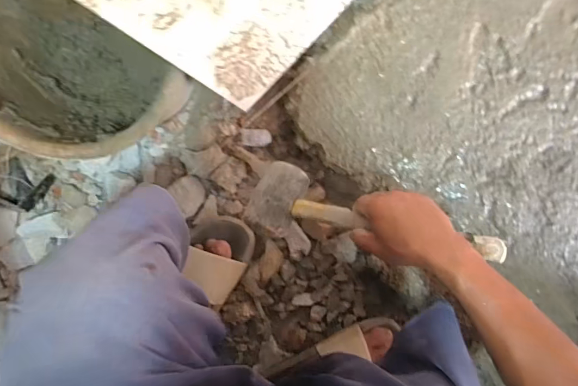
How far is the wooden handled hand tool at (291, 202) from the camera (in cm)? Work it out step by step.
Edge pixels: (261, 176), (504, 262)
Actual span parallel to the image plane ≈ 29.8 cm
Apparent span = sqrt((504 - 261)^2 + (262 - 176)^2) = 258 px
Focal length ≈ 390 px
Distance = focal length * actual span / apparent span = 390 * 29.8 / 258 = 45.0 cm
